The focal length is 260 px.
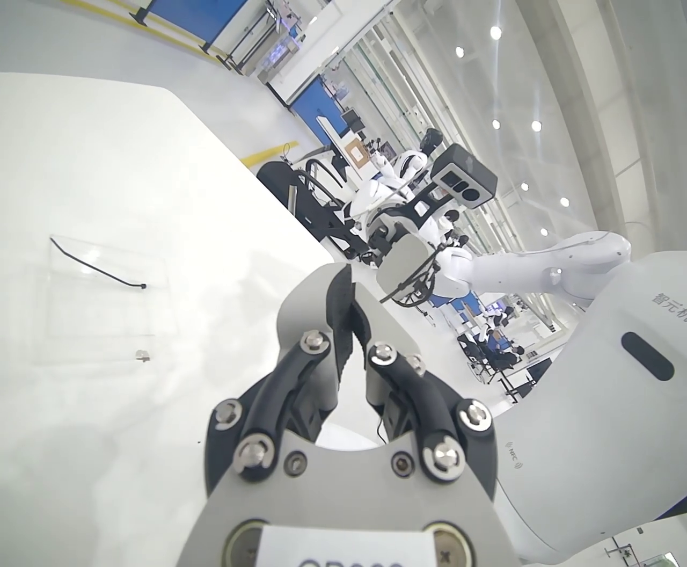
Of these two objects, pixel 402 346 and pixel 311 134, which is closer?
pixel 402 346

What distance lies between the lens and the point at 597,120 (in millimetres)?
3582

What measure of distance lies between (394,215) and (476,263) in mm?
268

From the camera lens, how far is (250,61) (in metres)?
3.853

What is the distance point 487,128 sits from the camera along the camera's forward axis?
473.4 centimetres

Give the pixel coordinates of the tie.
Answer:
(401, 287)

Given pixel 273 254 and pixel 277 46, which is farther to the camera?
pixel 277 46

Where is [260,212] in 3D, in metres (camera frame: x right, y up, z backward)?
(-0.206, 0.165, -0.589)

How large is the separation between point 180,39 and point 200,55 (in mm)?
408

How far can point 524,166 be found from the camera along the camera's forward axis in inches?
191.45

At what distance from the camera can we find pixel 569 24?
2.982 m

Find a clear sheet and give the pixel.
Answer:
[106, 302]

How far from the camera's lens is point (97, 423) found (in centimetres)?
18.2

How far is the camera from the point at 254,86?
4.110 metres

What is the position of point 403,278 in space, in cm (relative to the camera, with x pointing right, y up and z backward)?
(4.8, 0.5, -23.0)

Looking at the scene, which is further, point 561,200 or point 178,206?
point 561,200

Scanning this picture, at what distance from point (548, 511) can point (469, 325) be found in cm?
552.5

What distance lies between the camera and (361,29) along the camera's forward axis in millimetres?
3945

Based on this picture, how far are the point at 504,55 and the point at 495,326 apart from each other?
15.936ft
